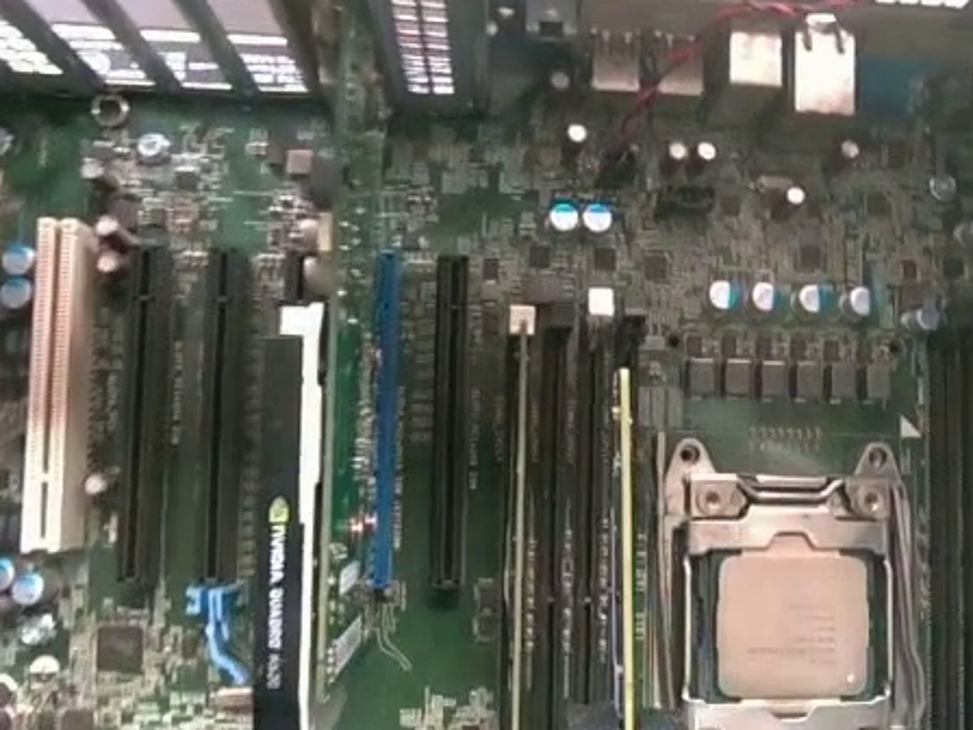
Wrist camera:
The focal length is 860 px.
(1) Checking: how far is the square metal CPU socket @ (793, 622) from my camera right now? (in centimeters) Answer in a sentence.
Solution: From the viewpoint of this photo, the square metal CPU socket @ (793, 622) is 24.0 centimeters away.
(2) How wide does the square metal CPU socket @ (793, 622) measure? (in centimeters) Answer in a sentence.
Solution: For the square metal CPU socket @ (793, 622), the width is 4.4 centimeters.
